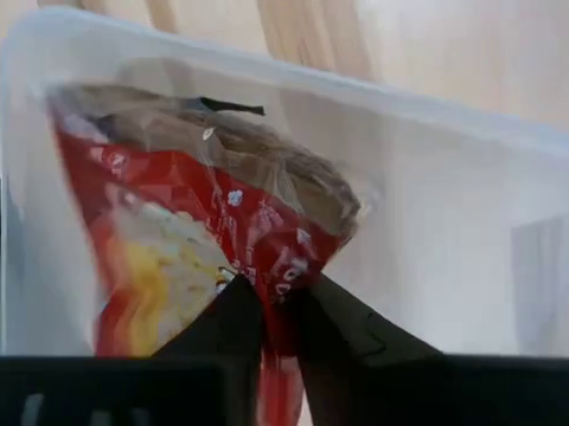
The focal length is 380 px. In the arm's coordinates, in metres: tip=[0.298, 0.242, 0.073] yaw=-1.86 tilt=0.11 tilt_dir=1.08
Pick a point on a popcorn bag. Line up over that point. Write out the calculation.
Popcorn bag: pixel (212, 202)
Going straight down, the gripper lands at: (273, 279)
Offset right in the picture ≈ -0.016 m
Offset up in the picture ≈ 0.023 m
Picture right, in the arm's axes = (cos(yaw), sin(yaw)) = (cos(-1.86), sin(-1.86)) = (-0.285, -0.958)
Picture up, in the arm's axes = (-sin(yaw), cos(yaw)) = (0.958, -0.285)
Move = offset right * picture right + offset up * picture up = -0.016 * (-0.285, -0.958) + 0.023 * (0.958, -0.285) = (0.027, 0.009) m
Goal = tip + move = (0.298, 0.242) + (0.027, 0.009) = (0.325, 0.251) m
Length of the move = sqrt(0.027^2 + 0.009^2) = 0.028 m
Lined up before the move (within 0.02 m)? 0.028 >= 0.02, so no
